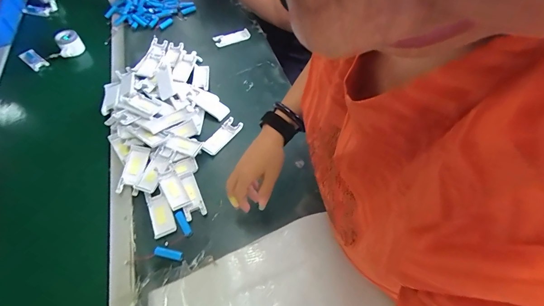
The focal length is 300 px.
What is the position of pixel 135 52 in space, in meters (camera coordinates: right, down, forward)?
(-0.376, -0.276, 0.822)

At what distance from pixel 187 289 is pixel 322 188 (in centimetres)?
28.7

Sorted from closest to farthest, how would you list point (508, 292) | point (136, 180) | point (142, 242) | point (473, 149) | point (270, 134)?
point (508, 292) → point (473, 149) → point (270, 134) → point (142, 242) → point (136, 180)

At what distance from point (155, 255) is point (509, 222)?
1.686 feet

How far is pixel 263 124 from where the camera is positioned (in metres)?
0.49

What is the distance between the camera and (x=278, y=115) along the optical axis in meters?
0.48

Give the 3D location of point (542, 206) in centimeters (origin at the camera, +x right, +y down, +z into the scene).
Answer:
(10.2, 2.0, 11.2)

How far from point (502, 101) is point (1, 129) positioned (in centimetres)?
101.3

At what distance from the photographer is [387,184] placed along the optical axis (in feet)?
0.78

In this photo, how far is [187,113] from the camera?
675 millimetres

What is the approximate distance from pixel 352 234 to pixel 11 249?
0.82 metres

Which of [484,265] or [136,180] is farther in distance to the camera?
[136,180]

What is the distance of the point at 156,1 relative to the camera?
0.98 metres

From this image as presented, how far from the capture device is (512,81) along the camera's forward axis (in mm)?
135

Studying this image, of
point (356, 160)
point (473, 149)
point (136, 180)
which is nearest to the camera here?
point (473, 149)

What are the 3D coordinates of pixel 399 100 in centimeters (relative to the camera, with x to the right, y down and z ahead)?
(8.3, -3.4, 19.4)

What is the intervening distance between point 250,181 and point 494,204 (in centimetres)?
37.6

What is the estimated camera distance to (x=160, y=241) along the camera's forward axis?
53.0 centimetres

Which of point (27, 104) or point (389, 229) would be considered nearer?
point (389, 229)

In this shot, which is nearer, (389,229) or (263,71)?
(389,229)

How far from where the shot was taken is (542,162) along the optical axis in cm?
11.7

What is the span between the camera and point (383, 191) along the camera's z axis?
0.24 m

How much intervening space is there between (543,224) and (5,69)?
1.18 metres
